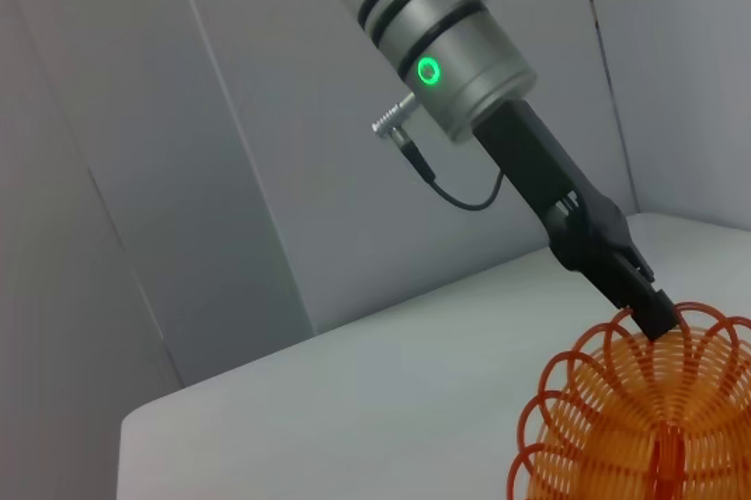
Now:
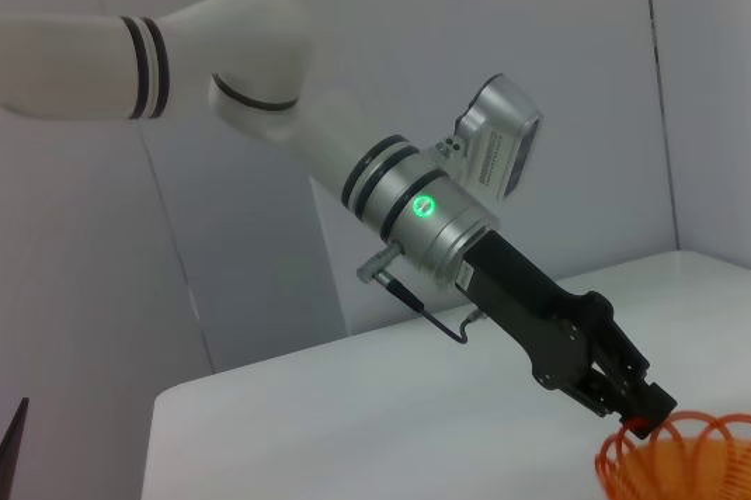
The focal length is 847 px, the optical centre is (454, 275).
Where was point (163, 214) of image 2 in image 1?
[112, 232]
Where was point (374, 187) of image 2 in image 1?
moved
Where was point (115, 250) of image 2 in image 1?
[66, 275]
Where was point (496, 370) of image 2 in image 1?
[468, 352]
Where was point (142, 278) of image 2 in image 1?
[97, 301]
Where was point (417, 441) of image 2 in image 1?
[394, 432]
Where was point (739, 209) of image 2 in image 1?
[693, 165]
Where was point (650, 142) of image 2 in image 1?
[599, 107]
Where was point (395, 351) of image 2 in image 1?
[363, 345]
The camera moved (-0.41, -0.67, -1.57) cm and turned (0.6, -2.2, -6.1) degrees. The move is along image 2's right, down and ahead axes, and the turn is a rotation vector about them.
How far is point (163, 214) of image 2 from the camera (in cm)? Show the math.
Match in image 1: (112, 232)
Lens distortion: small
Without the rotation = (112, 232) rotated by (-0.6, 2.2, 6.1) degrees = (155, 208)
Parallax in x = 155 - 163 = -8 px, too small to triangulate
Depth ≈ 122.4 cm
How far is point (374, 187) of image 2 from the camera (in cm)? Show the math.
Match in image 1: it moved, so can't triangulate
Depth ≈ 46.8 cm
